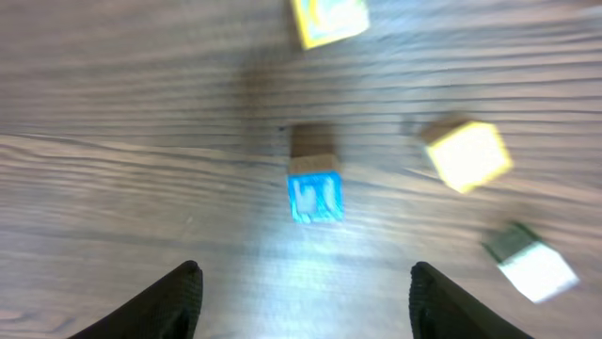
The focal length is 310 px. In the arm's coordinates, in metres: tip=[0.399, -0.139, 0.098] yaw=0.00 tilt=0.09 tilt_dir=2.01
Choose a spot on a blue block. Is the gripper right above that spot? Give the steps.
Blue block: at (314, 187)
Spot straight below the gripper: (306, 182)
Error right in the picture ≈ 0.004 m
Error up in the picture ≈ -0.003 m
Picture right, in the arm's axes = (cos(yaw), sin(yaw)) = (cos(0.00), sin(0.00)) = (1.000, 0.000)
Picture up, in the arm's axes = (-sin(yaw), cos(yaw)) = (0.000, 1.000)
Move = error right · picture right + error up · picture up = 0.004 · (1.000, 0.000) + (-0.003) · (0.000, 1.000) = (0.004, -0.003) m
New position = tip + move = (0.399, -0.139) + (0.004, -0.003) = (0.403, -0.142) m
Length of the move = √(0.004² + (-0.003)²) = 0.005 m
Lined up (within 0.02 m)? 0.005 < 0.02, so yes
